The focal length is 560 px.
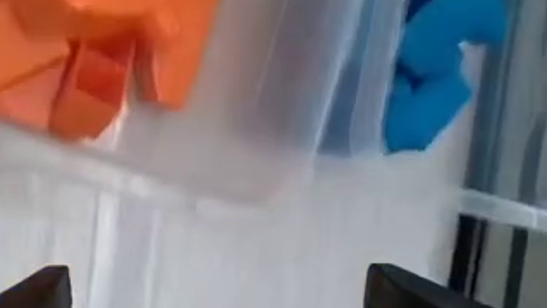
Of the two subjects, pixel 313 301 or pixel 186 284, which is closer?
pixel 186 284

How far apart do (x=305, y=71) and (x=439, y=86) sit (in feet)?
0.32

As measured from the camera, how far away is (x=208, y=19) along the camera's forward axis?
369 mm

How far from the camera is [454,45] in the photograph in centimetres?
39.7

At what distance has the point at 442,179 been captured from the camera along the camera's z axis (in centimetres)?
53.7

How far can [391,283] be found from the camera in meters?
0.10

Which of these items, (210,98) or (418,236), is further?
(418,236)

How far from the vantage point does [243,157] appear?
42.7cm

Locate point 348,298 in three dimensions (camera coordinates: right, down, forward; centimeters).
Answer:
(6.2, 12.3, 48.5)

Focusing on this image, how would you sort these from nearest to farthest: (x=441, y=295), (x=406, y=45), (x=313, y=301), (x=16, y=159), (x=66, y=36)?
(x=441, y=295)
(x=66, y=36)
(x=16, y=159)
(x=406, y=45)
(x=313, y=301)

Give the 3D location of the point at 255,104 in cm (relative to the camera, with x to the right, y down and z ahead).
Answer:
(-1.5, -3.7, 43.1)

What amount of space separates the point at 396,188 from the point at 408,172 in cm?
1.8

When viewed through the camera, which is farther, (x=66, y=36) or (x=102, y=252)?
(x=102, y=252)

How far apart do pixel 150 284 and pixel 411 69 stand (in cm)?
23.0

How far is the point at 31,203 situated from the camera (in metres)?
0.34

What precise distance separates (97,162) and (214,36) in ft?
0.41

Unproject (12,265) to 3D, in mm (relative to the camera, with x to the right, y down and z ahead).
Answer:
(-168, 72, 334)

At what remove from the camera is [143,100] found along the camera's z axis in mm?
381

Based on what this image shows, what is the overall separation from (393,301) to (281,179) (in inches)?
13.73

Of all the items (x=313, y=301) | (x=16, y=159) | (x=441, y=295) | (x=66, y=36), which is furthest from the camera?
(x=313, y=301)

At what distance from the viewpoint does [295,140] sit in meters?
0.45

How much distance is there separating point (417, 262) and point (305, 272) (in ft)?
0.40

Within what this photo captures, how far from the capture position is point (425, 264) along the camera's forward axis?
0.53 metres
